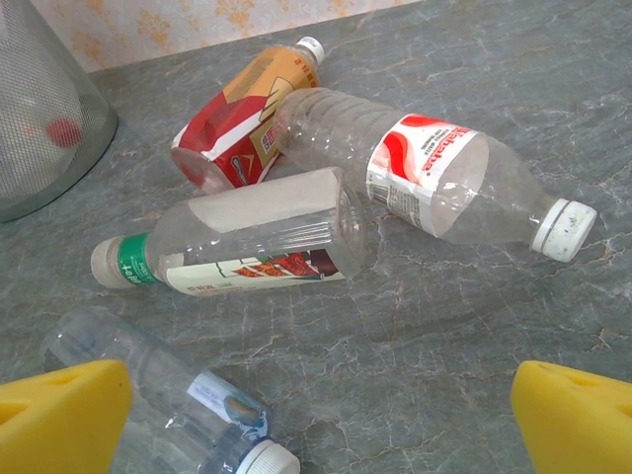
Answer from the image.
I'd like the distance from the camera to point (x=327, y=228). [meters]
0.212 m.

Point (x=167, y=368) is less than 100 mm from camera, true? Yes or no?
no

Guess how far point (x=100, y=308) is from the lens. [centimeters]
Around 26.7 cm.

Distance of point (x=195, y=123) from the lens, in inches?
Point (x=195, y=123) sits about 12.3 in away.

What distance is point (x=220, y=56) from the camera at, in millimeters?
I'd say 524 mm.

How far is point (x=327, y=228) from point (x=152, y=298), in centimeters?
17.6 cm

